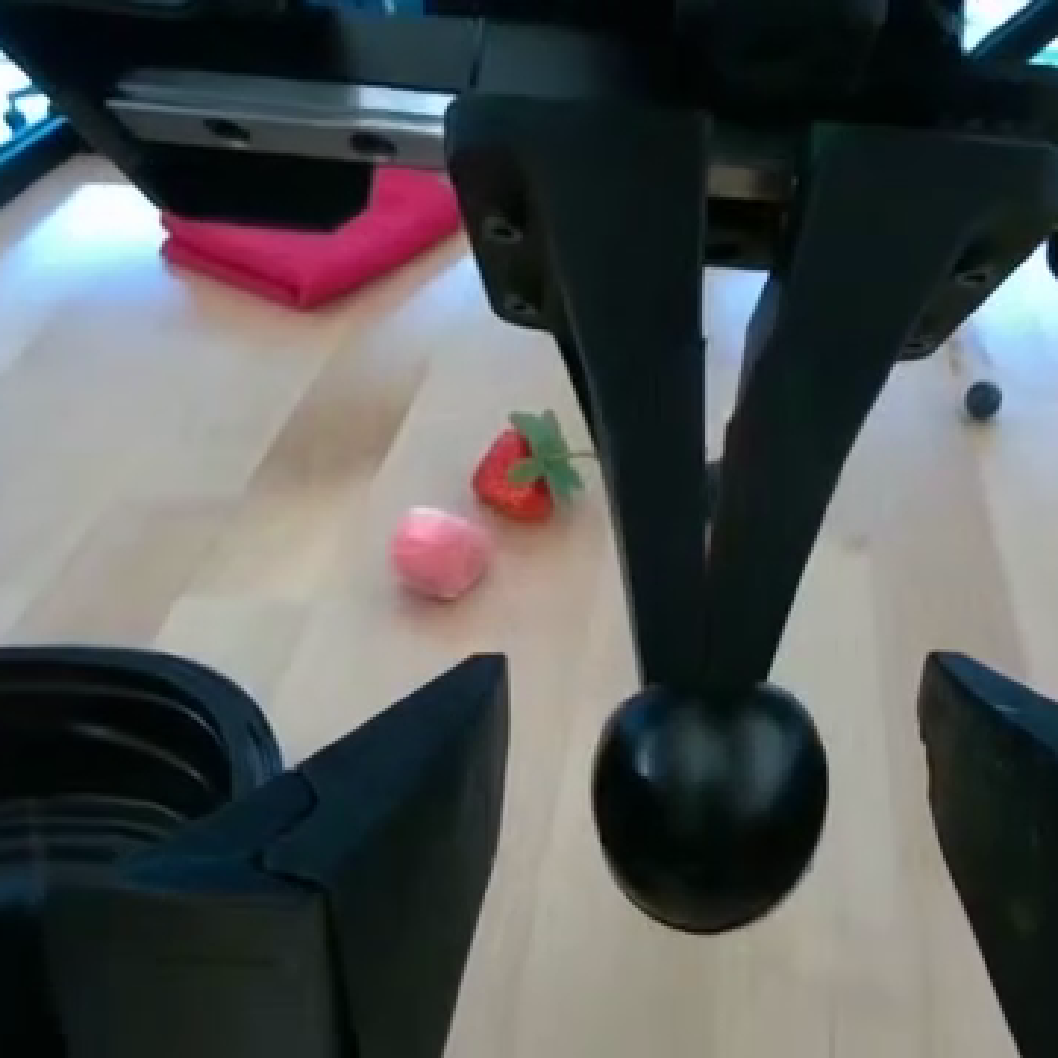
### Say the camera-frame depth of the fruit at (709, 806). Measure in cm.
Estimated at 9.9 centimeters.

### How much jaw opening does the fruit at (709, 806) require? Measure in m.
Just about 0.025 meters.

